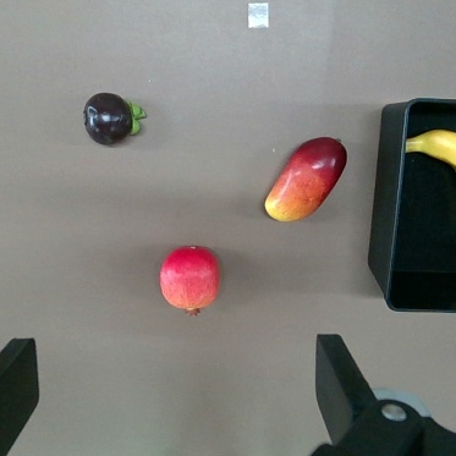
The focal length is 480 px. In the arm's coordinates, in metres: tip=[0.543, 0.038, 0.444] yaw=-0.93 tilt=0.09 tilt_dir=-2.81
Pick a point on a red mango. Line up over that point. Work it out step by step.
Red mango: pixel (312, 171)
Spot straight below the gripper: (210, 155)
Gap right in the picture ≈ 0.121 m
Gap up in the picture ≈ -0.014 m
Picture right, in the arm's axes = (cos(yaw), sin(yaw)) = (cos(-0.93), sin(-0.93)) = (0.598, -0.802)
Picture up, in the arm's axes = (-sin(yaw), cos(yaw)) = (0.802, 0.598)
Move = gap right × picture right + gap up × picture up = 0.121 × (0.598, -0.802) + (-0.014) × (0.802, 0.598) = (0.061, -0.105) m
Target = tip + move = (0.543, 0.038) + (0.061, -0.105) = (0.604, -0.067) m
Length of the move = √(0.061² + (-0.105)²) = 0.121 m
Lined up to begin with (within 0.02 m)? 0.121 ≥ 0.02, so no
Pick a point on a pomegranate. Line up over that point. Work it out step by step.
Pomegranate: pixel (190, 267)
Spot straight below the gripper: (210, 155)
Gap right in the picture ≈ -0.026 m
Gap up in the picture ≈ -0.129 m
Picture right, in the arm's axes = (cos(yaw), sin(yaw)) = (cos(-0.93), sin(-0.93)) = (0.598, -0.802)
Picture up, in the arm's axes = (-sin(yaw), cos(yaw)) = (0.802, 0.598)
Move = gap right × picture right + gap up × picture up = -0.026 × (0.598, -0.802) + (-0.129) × (0.802, 0.598) = (-0.119, -0.056) m
Target = tip + move = (0.543, 0.038) + (-0.119, -0.056) = (0.424, -0.018) m
Length of the move = √((-0.119)² + (-0.056)²) = 0.132 m
Lined up to begin with (within 0.02 m)? 0.132 ≥ 0.02, so no
